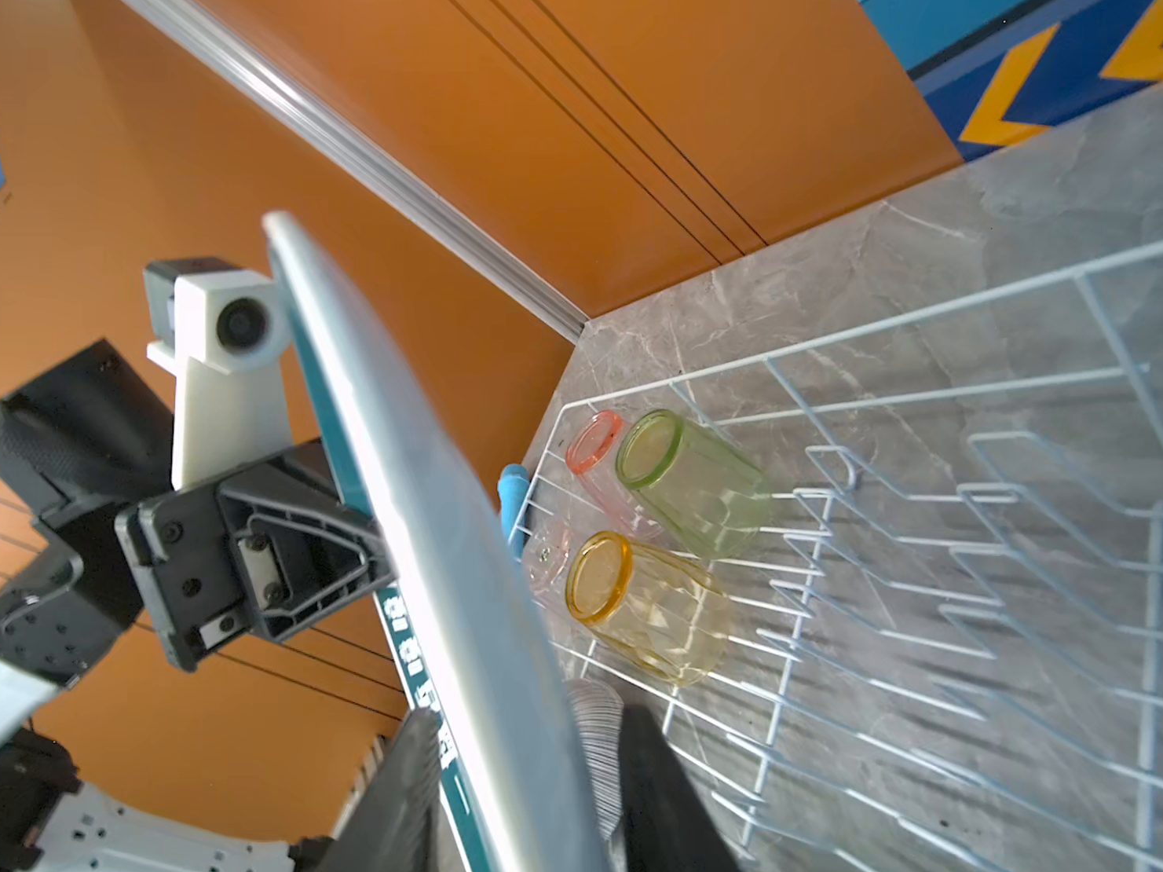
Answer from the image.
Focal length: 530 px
(1) From this photo, how wide is the yellow tumbler at x=645, y=607 in centimeters? Just the number.
Solution: 7.4
(2) What's the depth of the yellow tumbler at x=645, y=607 in this frame in centimeters? Just the number.
Solution: 34.5
